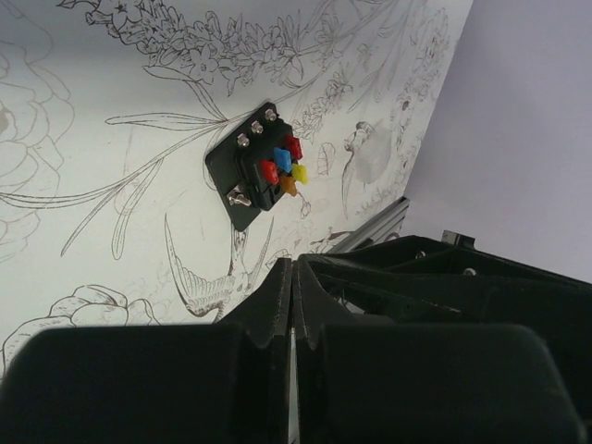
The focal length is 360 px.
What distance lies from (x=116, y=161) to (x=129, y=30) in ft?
0.207

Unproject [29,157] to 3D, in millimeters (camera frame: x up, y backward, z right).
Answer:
(28, -153, -115)

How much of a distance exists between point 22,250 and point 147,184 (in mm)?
69

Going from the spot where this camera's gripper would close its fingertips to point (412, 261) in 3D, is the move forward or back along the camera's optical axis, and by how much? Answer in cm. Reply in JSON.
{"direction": "forward", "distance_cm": 2.3}

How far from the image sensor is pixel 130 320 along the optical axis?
24.7 centimetres

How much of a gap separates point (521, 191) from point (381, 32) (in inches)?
18.02

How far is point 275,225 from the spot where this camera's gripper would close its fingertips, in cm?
20.9

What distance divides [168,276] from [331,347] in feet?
0.808

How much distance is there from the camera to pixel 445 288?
146 mm

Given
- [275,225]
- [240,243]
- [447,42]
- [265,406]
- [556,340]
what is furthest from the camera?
[447,42]

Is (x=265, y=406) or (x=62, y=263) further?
(x=62, y=263)

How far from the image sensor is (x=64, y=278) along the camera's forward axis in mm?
192

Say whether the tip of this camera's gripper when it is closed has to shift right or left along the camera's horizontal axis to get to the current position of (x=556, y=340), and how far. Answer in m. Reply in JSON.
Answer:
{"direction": "right", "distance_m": 0.101}

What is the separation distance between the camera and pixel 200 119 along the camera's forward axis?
22.1 cm

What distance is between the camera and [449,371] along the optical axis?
3.1 cm

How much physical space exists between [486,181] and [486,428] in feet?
2.439

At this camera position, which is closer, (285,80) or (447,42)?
(285,80)

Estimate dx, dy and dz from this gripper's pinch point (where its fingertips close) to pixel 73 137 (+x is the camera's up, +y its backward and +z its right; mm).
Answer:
(57, -15, -96)

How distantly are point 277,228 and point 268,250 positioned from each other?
26mm

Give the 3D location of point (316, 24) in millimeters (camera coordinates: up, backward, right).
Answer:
(152, -274, 15)

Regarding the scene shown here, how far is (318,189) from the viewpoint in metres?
0.403

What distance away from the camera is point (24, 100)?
143 millimetres

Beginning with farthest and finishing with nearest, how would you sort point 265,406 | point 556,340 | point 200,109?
1. point 200,109
2. point 556,340
3. point 265,406

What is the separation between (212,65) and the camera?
0.211 meters

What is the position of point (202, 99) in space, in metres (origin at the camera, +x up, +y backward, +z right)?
(0.074, -0.216, -0.057)

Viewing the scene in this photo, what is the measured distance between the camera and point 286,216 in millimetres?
368

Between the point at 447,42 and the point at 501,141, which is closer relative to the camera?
the point at 447,42
